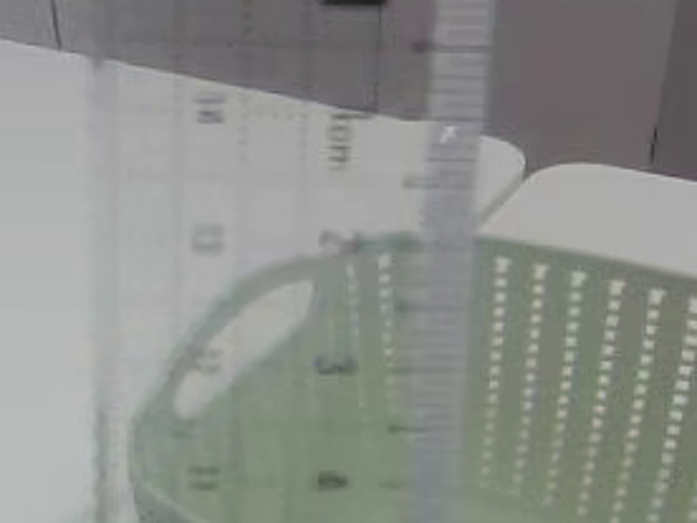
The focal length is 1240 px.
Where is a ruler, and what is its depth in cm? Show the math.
Pixel: (241, 193)
Edge pixels: (100, 471), (454, 471)
Span in the image = 454 - 100 = 354 px
Actual span ≈ 3.1 cm
Distance from the camera = focal length · actual span / span in the image = 1240 · 3.1 / 354 = 10.9 cm
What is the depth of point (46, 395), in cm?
48.1
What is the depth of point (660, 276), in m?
0.349
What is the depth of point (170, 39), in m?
0.099
